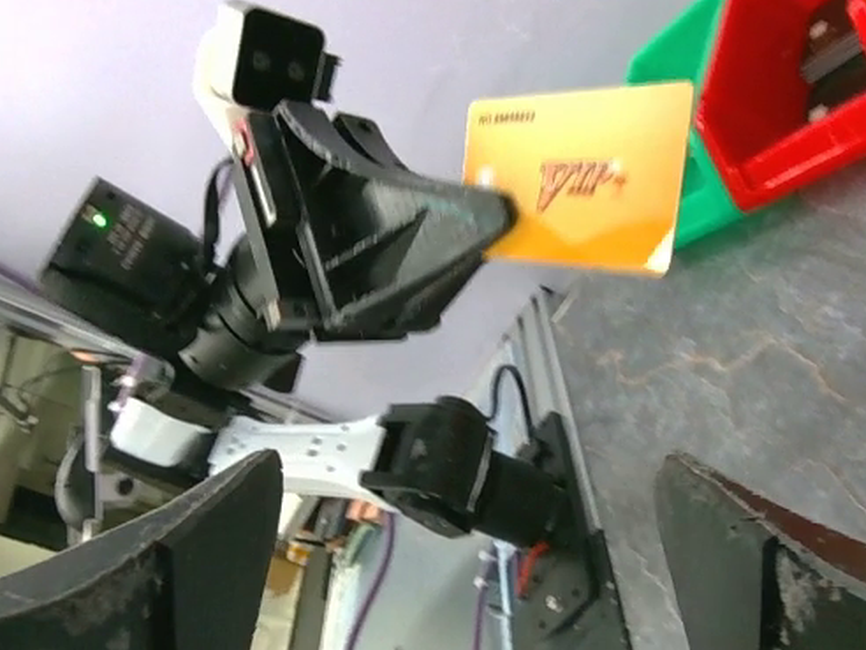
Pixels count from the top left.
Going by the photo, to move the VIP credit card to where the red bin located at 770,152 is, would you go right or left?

right

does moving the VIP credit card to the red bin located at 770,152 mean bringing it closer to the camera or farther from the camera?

farther

